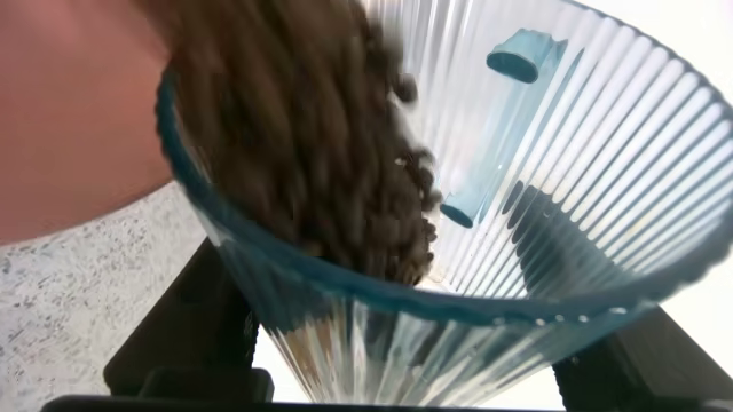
In the real scene, the point at (68, 274) and the point at (170, 245) are separated by 7.6 centimeters, point to point.
Of the two, the point at (184, 339) and the point at (170, 245), the one nearest the camera is the point at (184, 339).
The z-distance from the camera to the point at (68, 274) is 17.9 centimeters.
Along the camera's viewing axis, the point at (195, 231) is 27.8 centimeters out.
In this photo, of the point at (86, 334) and the point at (47, 195), the more distant one is the point at (86, 334).
From the viewpoint of this photo, the point at (164, 359) is 6.6 centimeters away.
The vector from the point at (195, 231) to the point at (47, 195) has a length of 13.6 centimeters.
